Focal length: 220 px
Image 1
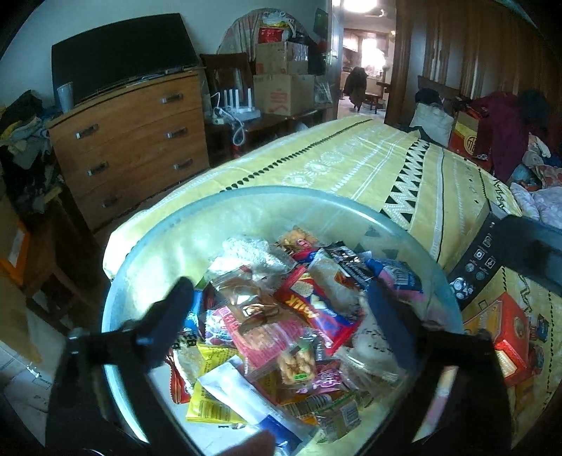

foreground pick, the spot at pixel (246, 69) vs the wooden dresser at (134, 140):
the wooden dresser at (134, 140)
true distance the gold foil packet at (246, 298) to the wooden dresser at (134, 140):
94.2 cm
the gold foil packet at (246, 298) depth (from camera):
17.5 cm
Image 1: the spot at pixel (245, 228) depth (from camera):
28.5 cm
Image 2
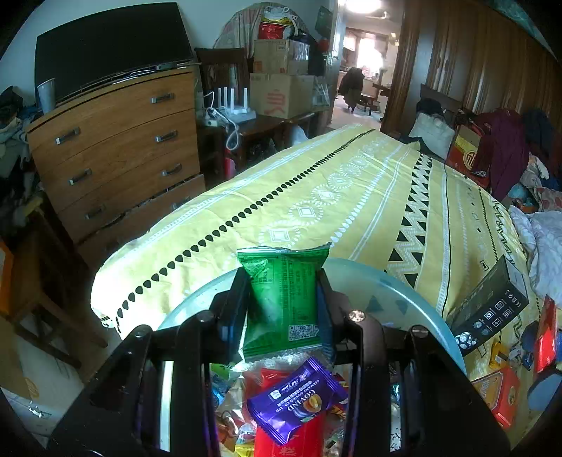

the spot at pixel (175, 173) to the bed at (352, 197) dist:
82.7 cm
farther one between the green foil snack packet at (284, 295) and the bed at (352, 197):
the bed
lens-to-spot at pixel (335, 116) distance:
319.3 cm
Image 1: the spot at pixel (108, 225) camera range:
79.8 cm
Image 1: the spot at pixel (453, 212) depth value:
48.4 cm
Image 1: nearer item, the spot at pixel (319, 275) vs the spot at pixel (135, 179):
the spot at pixel (319, 275)
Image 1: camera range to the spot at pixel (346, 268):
21.9 cm
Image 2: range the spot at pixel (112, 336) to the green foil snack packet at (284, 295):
49.2 cm
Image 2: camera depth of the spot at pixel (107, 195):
69.0 cm
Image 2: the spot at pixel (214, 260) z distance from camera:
35.4 cm
